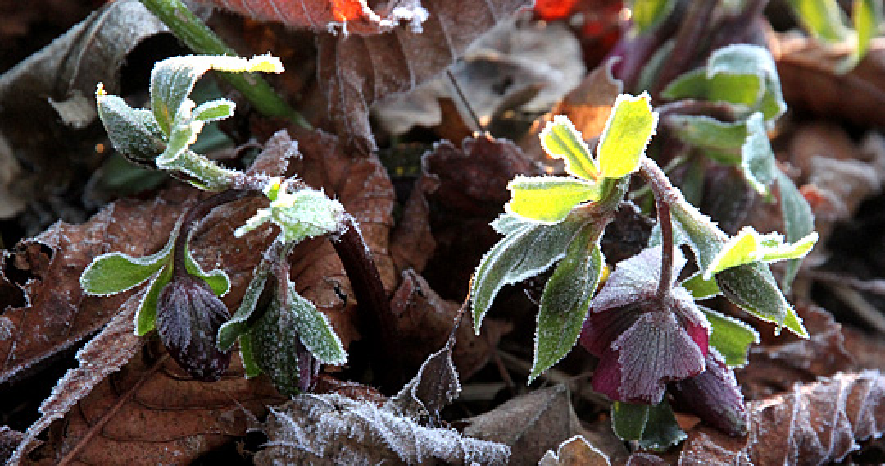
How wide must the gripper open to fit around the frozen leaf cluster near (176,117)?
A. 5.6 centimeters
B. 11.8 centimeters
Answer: A
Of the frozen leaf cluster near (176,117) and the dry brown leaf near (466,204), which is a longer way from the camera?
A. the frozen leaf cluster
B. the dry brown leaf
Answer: B
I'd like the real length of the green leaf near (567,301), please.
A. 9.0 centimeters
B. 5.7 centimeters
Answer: B
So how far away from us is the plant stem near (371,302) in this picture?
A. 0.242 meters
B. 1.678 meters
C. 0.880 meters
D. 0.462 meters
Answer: D
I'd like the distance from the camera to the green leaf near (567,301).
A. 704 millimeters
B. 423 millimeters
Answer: B
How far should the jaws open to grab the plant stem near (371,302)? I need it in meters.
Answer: 0.011 meters
